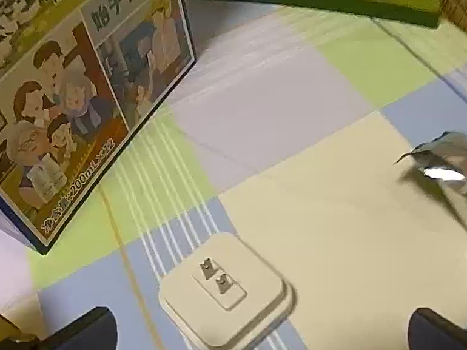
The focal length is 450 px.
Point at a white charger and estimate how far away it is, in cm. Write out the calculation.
Position in the image: (223, 295)
Edges: (187, 257), (263, 337)
Size in pixels = √((263 - 187)² + (337 - 257)²) = 110 px
Physical size ≈ 6.3 cm
Distance from the camera = focal length × physical size / size in pixels = 450 × 6.3 / 110 = 25.8 cm
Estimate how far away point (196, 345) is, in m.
0.24
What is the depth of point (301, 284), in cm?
27.5
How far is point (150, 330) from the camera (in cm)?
26.5
